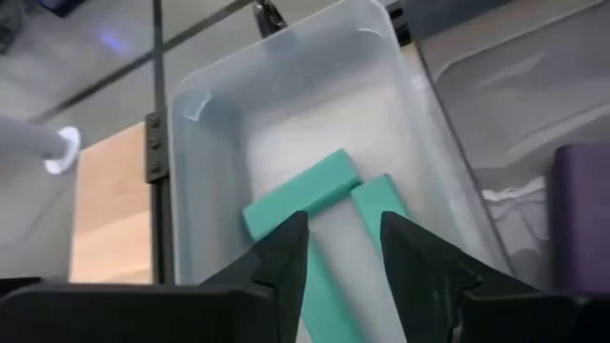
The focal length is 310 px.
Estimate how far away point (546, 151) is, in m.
0.159
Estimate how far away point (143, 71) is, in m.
1.735
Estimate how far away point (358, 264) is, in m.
0.180
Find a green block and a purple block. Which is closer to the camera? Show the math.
Green block: at (376, 195), depth ~ 17.0 cm
Purple block: at (579, 185), depth ~ 14.0 cm
Comparison: 14.0 < 17.0
Closer to the camera: purple block
